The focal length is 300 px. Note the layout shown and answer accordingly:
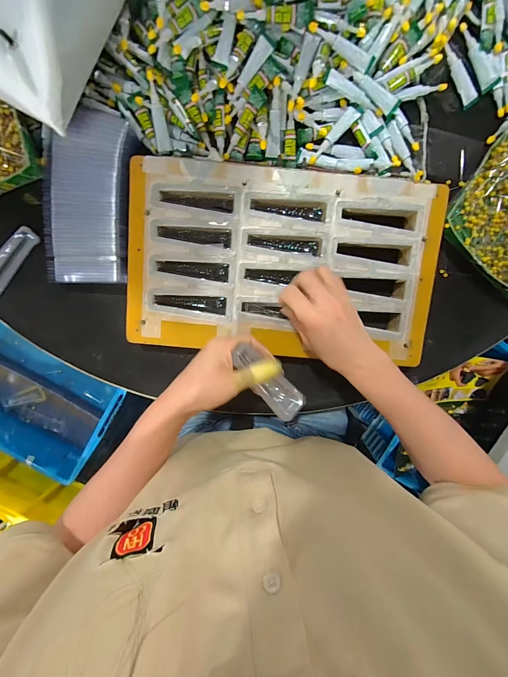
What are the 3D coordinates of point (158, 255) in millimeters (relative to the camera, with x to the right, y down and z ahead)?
(-120, -105, 374)

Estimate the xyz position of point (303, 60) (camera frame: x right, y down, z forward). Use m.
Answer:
(0.057, -0.318, 0.342)

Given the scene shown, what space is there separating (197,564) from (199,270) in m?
0.301

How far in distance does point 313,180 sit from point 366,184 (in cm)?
6.4

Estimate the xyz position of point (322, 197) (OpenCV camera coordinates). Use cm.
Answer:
(8.3, -17.1, 36.1)

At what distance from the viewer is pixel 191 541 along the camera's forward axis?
199 mm

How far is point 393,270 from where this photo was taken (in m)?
0.376

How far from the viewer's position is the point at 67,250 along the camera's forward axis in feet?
1.298

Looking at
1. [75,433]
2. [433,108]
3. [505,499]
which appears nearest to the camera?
[505,499]

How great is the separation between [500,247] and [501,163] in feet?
0.343

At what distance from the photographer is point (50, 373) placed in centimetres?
72.6

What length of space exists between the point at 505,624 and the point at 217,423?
0.372 m

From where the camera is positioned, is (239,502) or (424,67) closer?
(239,502)

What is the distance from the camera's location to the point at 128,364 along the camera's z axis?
17.12 inches

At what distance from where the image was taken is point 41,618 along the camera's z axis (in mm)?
167

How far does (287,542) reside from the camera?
0.672 ft

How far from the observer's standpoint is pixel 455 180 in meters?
0.397

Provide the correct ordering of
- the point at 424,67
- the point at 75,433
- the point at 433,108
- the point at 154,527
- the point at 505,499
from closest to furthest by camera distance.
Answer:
the point at 154,527, the point at 505,499, the point at 424,67, the point at 433,108, the point at 75,433

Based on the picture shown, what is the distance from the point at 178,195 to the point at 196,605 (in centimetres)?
39.0

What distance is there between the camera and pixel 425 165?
391mm

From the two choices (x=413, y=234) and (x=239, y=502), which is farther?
(x=413, y=234)

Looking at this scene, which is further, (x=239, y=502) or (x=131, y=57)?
(x=131, y=57)

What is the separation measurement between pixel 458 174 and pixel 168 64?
1.279 ft
